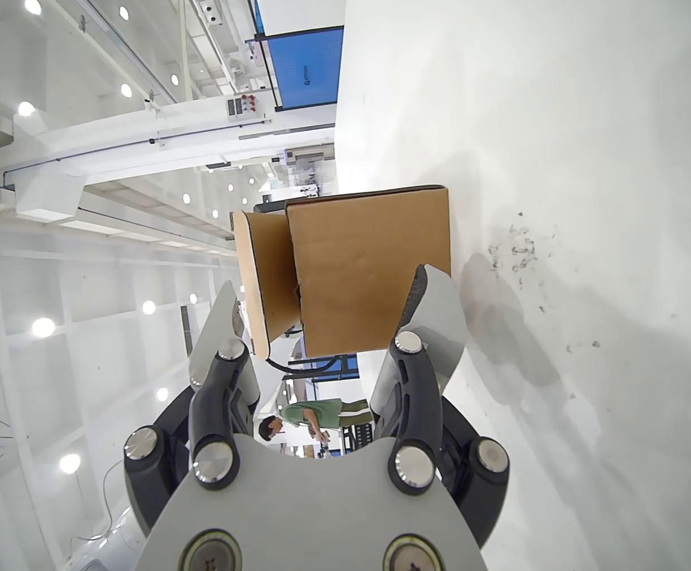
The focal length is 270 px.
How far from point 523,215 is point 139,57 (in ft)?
14.821

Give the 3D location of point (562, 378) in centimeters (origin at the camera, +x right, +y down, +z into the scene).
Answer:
(6.1, 2.7, 7.9)

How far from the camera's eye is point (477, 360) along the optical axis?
0.425 feet

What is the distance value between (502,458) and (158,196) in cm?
482.6

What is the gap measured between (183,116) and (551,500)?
3.749 metres

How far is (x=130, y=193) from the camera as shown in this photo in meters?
3.447

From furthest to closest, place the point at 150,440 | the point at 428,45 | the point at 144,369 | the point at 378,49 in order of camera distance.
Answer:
the point at 144,369 > the point at 378,49 > the point at 428,45 > the point at 150,440

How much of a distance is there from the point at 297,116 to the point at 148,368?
4.046 meters

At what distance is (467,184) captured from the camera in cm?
11.8

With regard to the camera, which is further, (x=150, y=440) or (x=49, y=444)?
(x=49, y=444)

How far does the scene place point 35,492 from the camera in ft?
7.518

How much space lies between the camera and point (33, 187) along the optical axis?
236.1cm

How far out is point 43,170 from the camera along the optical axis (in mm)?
2424

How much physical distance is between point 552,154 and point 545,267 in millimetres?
31

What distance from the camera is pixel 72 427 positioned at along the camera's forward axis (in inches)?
108.19

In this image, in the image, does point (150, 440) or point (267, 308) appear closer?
point (150, 440)

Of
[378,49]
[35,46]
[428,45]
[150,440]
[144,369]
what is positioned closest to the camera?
[150,440]

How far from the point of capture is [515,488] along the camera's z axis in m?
0.106

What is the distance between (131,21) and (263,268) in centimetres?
537.3

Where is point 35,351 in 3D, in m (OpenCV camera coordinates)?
(-3.369, 0.725, 2.503)

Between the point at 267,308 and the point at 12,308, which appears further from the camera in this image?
the point at 12,308

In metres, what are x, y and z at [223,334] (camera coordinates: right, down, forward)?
(-0.047, 0.019, 0.097)

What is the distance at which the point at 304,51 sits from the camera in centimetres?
226.5
